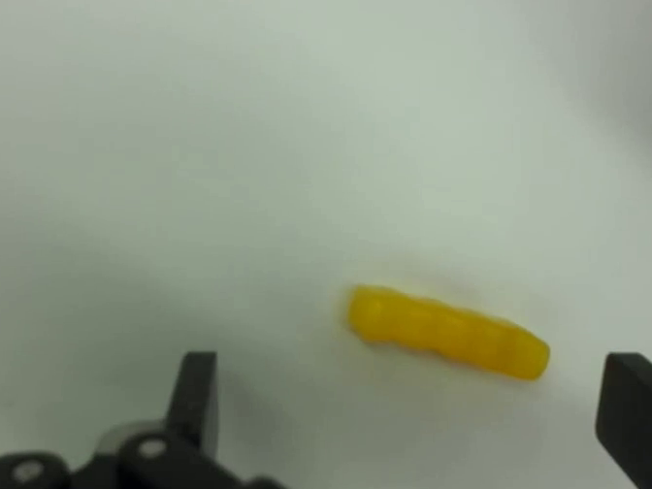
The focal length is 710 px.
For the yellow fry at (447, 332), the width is 13 millimetres.
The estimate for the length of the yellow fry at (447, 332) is 55 millimetres.
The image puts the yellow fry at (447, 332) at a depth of 181 millimetres.
